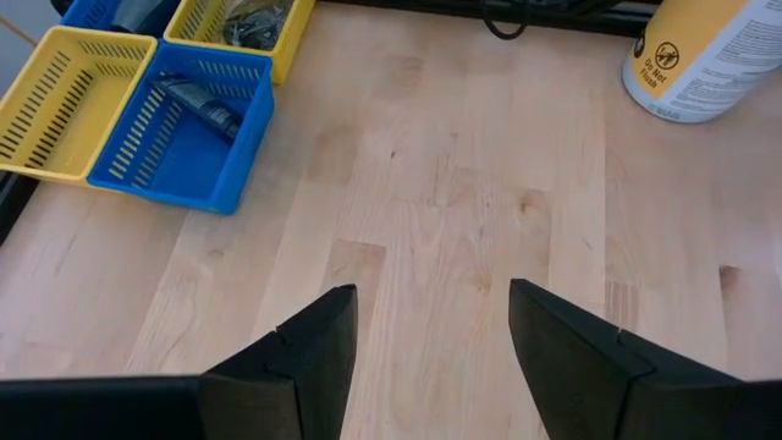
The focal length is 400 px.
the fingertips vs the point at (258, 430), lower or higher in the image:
higher
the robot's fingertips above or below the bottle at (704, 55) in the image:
below
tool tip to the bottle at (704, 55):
36 cm
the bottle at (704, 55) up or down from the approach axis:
up
